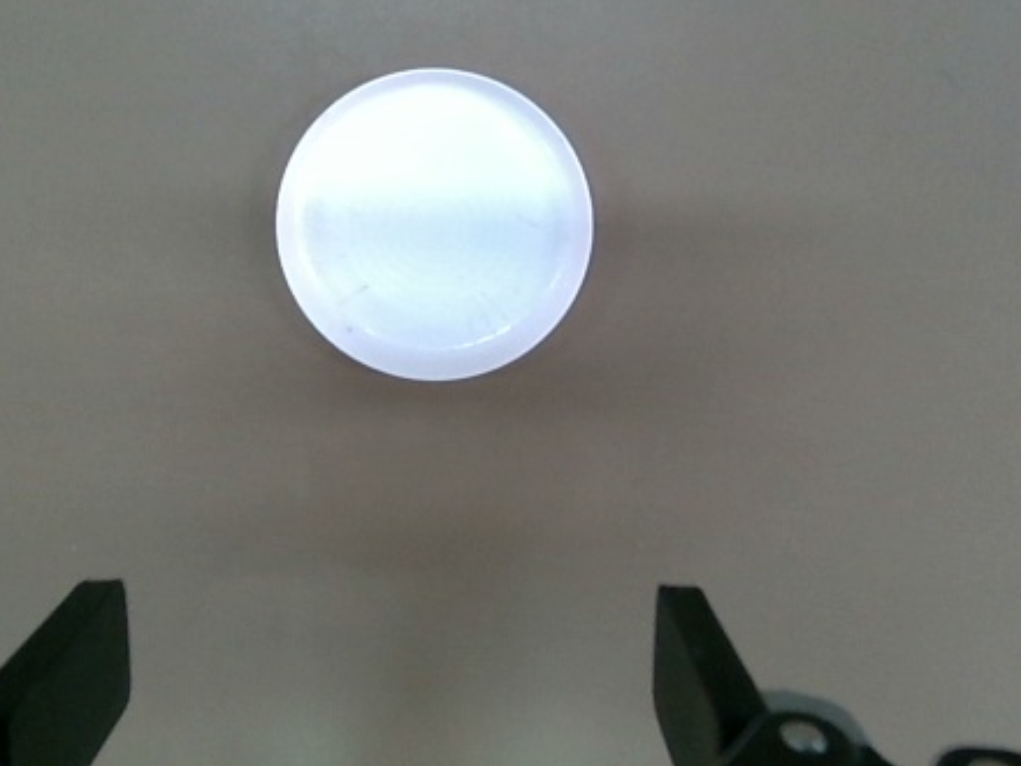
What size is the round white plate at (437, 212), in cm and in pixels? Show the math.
Real span ≈ 18.2 cm
Edge pixels: (277, 225), (590, 225)
Span in pixels = 590 − 277 = 313 px
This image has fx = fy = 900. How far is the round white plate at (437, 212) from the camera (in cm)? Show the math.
Depth = focal length × real span ÷ span in pixels = 900 × 18.2 ÷ 313 = 52.3 cm
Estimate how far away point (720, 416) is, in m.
0.567
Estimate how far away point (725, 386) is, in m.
0.563
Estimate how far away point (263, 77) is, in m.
0.518
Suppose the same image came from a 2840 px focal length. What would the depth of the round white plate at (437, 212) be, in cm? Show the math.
Depth = focal length × real span ÷ span in pixels = 2840 × 18.2 ÷ 313 = 165.1 cm
